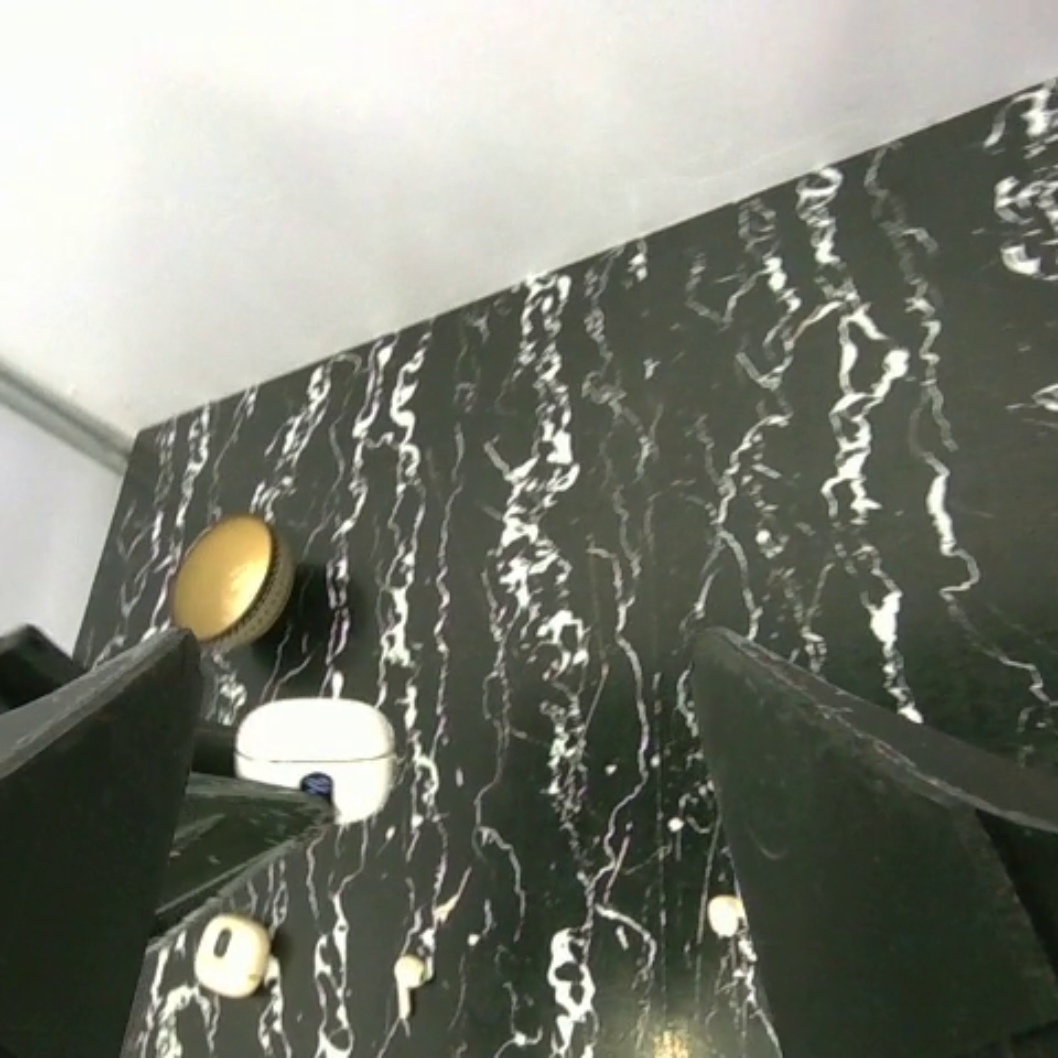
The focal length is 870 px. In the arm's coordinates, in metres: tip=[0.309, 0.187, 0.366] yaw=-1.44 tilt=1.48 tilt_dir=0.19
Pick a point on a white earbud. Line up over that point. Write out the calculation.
White earbud: at (408, 970)
Spot straight below the gripper: (877, 932)
Offset right in the image ≈ -0.256 m
Offset up in the image ≈ 0.002 m
Image right, in the arm's axes = (cos(yaw), sin(yaw)) = (cos(-1.44), sin(-1.44)) = (0.130, -0.991)
Image up, in the arm's axes = (-sin(yaw), cos(yaw)) = (0.991, 0.130)
Move = offset right · image right + offset up · image up = -0.256 · (0.130, -0.991) + 0.002 · (0.991, 0.130) = (-0.031, 0.254) m
Goal = tip + move = (0.309, 0.187) + (-0.031, 0.254) = (0.278, 0.441) m
Length of the move = √((-0.031)² + 0.254²) = 0.256 m
Already lined up (within 0.02 m)? 0.256 ≥ 0.02, so no
